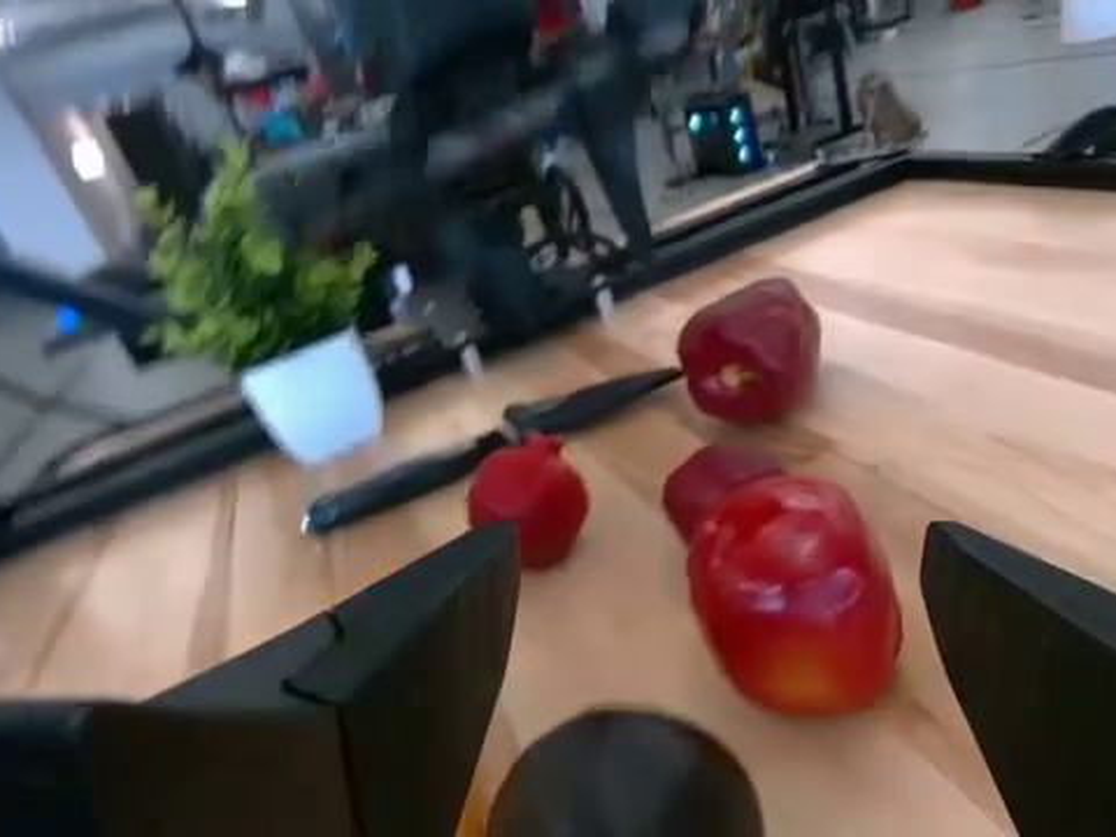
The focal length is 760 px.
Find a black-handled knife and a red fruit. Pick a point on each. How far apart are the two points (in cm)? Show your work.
Black-handled knife: pixel (415, 477), depth ≈ 37.6 cm
Red fruit: pixel (528, 491), depth ≈ 28.3 cm
Offset in the image plane ≈ 7.1 cm
Depth offset = 37.6 − 28.3 = 9.3 cm
Straight-line distance = √(offset in the image plane² + depth offset²) = √(7.1² + 9.3²) = 11.7 cm
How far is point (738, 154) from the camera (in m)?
4.88
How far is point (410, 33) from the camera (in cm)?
26.8
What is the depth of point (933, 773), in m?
0.18
